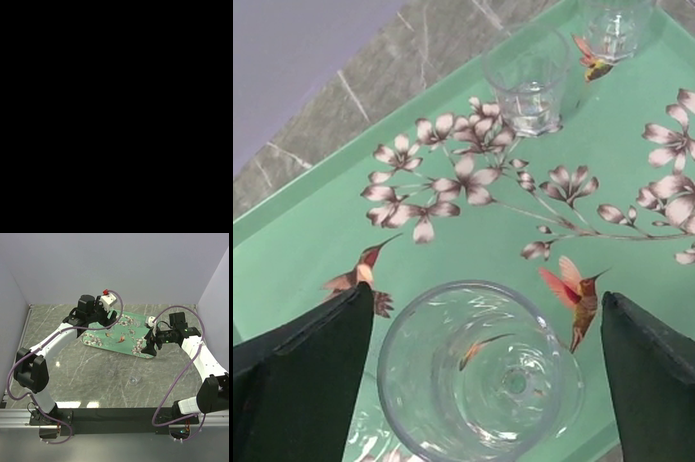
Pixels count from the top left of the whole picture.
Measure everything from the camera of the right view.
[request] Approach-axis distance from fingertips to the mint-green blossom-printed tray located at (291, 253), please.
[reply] 16.9 cm ahead.
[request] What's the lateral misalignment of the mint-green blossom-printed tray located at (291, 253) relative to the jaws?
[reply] Maybe 17.1 cm left.
